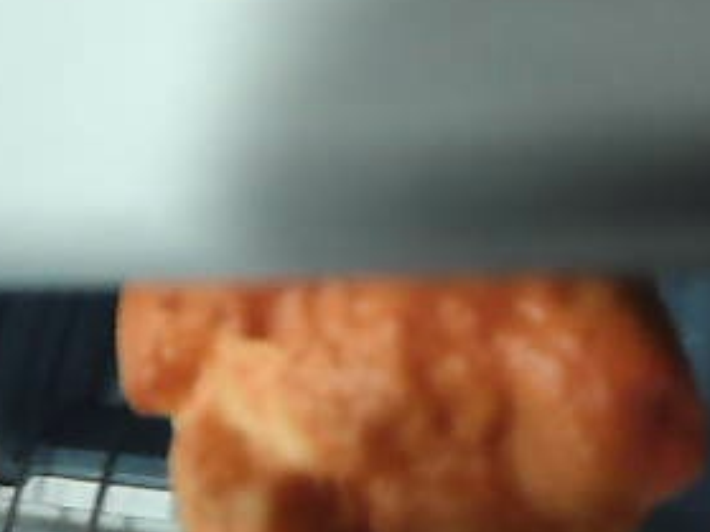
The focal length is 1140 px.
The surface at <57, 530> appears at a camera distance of 0.27 m.
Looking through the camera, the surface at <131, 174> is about 0.06 m away.
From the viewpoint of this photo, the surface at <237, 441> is 0.08 m away.
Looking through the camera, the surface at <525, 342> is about 0.08 m away.
